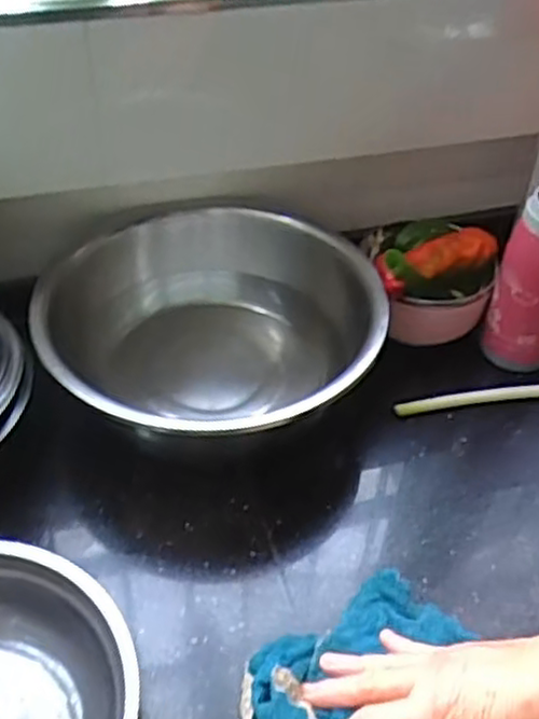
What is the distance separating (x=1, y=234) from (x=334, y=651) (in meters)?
0.456

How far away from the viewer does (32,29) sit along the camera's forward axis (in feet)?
1.883

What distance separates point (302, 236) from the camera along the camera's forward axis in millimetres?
741

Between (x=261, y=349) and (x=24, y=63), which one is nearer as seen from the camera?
(x=24, y=63)

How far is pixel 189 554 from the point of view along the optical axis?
23.48 inches

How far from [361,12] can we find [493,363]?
1.081 ft

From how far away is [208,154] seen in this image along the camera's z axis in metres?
0.710

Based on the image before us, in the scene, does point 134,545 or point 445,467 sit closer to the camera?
point 134,545

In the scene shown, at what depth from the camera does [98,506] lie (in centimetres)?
62.1

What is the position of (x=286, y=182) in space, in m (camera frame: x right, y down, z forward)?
(0.015, -0.165, 0.740)

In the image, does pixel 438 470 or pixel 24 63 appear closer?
pixel 24 63

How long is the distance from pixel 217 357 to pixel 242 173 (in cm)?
17.2

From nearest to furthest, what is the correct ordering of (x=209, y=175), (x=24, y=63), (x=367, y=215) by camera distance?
(x=24, y=63) < (x=209, y=175) < (x=367, y=215)

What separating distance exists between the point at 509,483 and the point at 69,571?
0.365 metres

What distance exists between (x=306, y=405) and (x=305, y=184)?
0.269 metres

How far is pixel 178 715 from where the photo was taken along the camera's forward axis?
0.503m

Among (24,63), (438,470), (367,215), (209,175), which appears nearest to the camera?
(24,63)

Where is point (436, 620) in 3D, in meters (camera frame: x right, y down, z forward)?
(0.119, 0.188, 0.556)

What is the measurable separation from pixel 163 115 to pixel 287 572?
391 mm

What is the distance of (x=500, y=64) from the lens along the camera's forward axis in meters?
0.772

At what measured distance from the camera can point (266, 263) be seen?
0.760 m

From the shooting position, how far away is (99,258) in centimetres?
65.9

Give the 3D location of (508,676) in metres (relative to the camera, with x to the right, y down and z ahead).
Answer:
(0.136, 0.181, 0.440)
